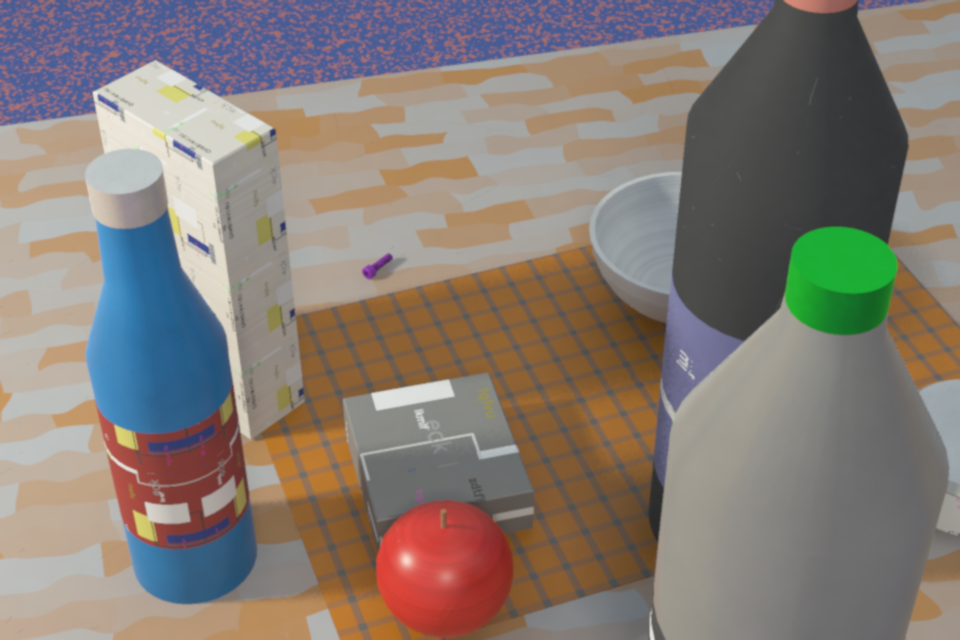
Which would the camera see as farther away: the box at 437,452 or the bottle at 803,469?
Answer: box
Tell me if point 637,221 is farther away than point 430,450.
Answer: Yes
Need the farther of point 697,599 and point 421,601 from the camera.
Answer: point 421,601
quick q: point 282,346 farther from cam than point 942,124?
Answer: No
the camera and point 644,189 less than 20 in apart?
Answer: No
